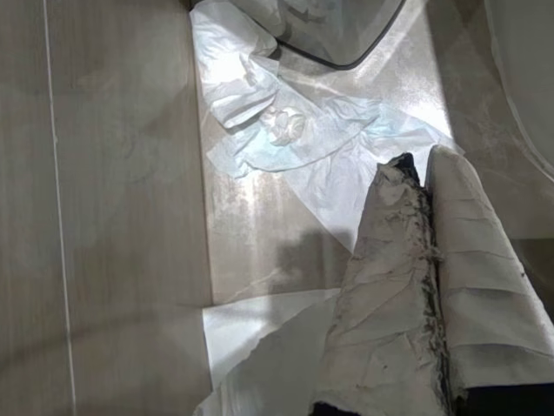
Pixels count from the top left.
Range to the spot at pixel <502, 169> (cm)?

64.3 centimeters

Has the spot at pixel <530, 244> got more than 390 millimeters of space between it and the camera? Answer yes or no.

Yes

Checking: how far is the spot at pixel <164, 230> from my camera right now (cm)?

56.6 centimeters

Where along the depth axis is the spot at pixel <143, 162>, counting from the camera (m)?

0.536 meters

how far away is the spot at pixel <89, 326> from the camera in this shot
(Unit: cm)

42.7 centimeters

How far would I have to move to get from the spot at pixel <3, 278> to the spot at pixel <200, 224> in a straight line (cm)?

32.6 centimeters

